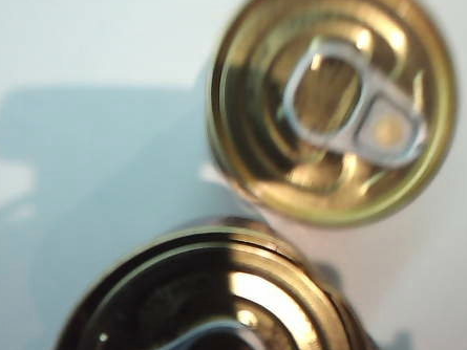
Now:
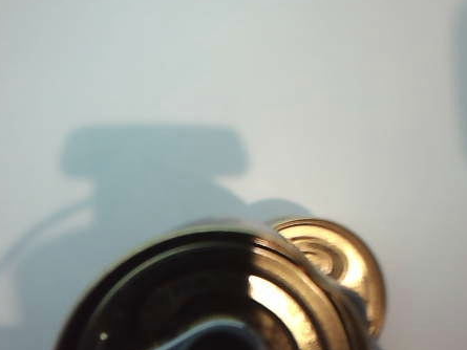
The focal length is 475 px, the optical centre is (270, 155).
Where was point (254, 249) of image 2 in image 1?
moved
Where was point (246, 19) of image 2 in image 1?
out of view
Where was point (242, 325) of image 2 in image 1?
moved
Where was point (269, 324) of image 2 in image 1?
moved
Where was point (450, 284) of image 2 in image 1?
out of view
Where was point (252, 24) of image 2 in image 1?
out of view
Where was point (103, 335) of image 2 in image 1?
on the gripper
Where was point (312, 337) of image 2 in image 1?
moved
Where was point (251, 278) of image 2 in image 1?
moved
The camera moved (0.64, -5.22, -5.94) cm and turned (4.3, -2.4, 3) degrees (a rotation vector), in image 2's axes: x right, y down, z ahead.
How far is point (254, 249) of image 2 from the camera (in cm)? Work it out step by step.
Match in image 1: it moved, so can't triangulate
Depth by eye ≈ 8.2 cm
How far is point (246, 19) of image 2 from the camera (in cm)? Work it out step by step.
Match in image 1: out of view, so can't triangulate
Depth by eye ≈ 25.0 cm
